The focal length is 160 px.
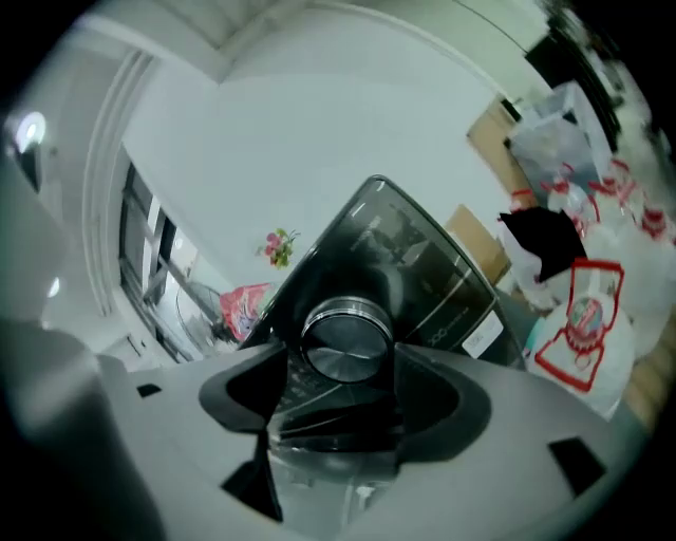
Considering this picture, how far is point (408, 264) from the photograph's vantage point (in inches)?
4.02

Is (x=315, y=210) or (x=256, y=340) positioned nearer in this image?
(x=256, y=340)

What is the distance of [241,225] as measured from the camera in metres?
0.94

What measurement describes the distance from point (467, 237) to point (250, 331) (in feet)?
3.35

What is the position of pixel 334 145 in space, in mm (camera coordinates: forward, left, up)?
(754, 15, 674)

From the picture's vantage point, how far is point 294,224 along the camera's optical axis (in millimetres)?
900

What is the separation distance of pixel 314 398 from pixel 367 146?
1.01m

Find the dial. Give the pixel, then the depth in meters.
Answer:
(346,336), 0.100 meters

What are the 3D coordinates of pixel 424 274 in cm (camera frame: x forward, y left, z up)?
(10.2, -6.0, -0.4)

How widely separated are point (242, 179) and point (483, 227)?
147.4 centimetres

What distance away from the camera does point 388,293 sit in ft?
0.35

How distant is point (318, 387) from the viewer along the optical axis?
13.0cm

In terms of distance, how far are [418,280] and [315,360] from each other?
0.10m

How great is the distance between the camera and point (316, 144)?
761 mm

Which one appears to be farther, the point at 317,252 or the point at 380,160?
the point at 380,160

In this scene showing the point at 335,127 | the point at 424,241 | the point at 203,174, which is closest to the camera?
the point at 424,241

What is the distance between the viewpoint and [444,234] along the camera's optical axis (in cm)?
9.6

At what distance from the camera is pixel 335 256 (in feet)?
0.35
